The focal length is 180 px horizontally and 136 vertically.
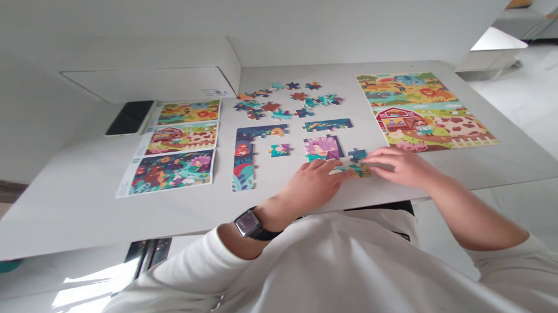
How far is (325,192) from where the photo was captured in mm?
313

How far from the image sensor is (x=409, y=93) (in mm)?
507

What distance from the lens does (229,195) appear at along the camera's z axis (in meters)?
0.43

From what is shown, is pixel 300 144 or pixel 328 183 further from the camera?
pixel 300 144

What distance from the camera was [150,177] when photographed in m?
0.51

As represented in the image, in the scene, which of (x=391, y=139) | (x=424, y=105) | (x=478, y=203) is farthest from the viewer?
(x=424, y=105)

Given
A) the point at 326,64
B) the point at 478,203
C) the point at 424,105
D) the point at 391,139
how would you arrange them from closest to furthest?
the point at 478,203
the point at 391,139
the point at 424,105
the point at 326,64

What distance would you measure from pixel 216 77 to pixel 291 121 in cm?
27.2

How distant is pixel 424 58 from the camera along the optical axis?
23.85 inches

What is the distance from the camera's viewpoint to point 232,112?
58.6 cm

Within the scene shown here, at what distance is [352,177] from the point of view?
389 mm

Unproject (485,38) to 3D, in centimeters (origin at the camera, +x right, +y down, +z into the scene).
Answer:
(174.7, -136.7, 106.9)

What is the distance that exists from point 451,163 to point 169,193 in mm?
653

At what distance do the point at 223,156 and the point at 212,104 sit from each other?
0.25 metres

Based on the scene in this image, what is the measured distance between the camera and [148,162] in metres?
0.54

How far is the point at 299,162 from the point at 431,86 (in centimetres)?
60.4

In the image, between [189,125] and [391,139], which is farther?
[189,125]

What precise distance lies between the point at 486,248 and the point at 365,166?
28.4 cm

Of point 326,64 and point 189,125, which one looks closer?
point 189,125

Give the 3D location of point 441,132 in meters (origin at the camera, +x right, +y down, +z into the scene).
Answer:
(0.452, -0.090, 0.401)

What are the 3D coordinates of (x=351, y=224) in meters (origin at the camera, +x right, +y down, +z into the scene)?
(0.161, 0.206, 0.383)

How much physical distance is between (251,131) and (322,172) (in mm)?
283

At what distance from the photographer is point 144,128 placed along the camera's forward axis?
2.013 ft
